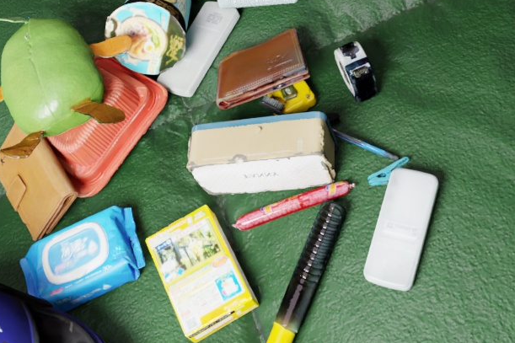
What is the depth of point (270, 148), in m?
0.892
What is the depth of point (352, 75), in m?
0.942
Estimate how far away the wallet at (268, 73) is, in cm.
99.6
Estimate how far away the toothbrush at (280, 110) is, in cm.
94.3
